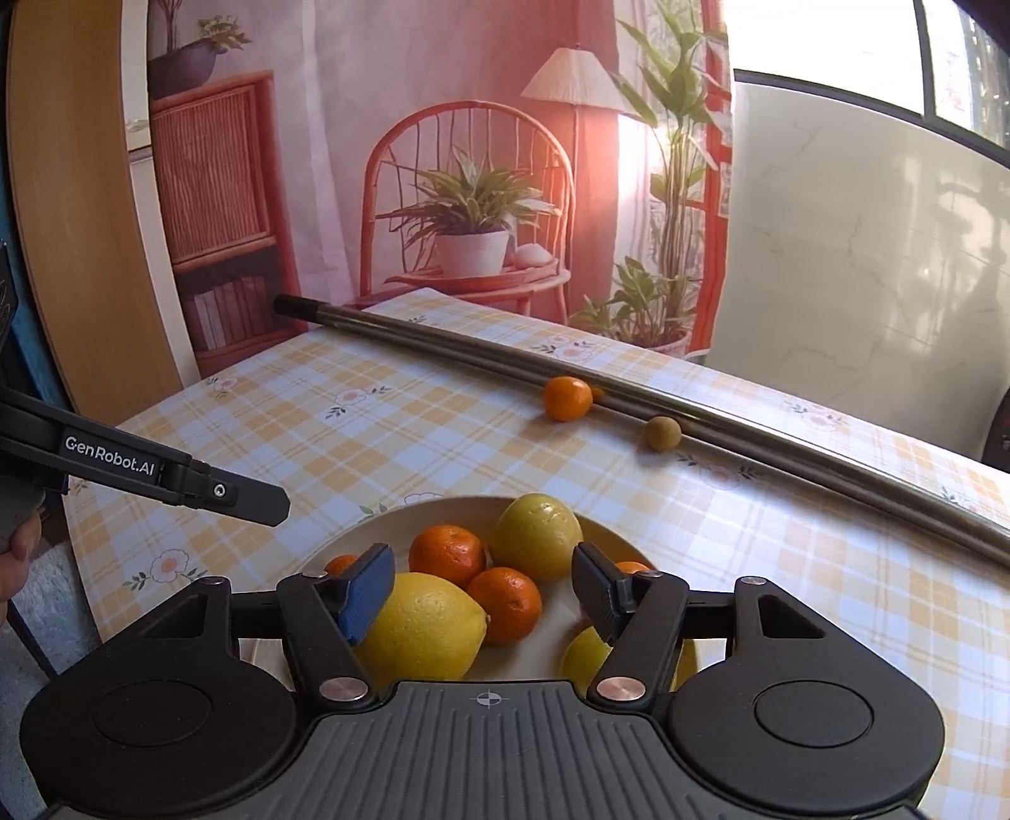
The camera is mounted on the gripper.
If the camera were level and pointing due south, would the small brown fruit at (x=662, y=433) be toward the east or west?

west

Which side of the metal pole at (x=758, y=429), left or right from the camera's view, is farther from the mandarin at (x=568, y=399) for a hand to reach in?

right

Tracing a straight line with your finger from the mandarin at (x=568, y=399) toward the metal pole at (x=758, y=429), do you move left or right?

right

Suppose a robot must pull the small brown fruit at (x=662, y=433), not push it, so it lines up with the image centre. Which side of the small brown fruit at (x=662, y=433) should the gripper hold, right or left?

left

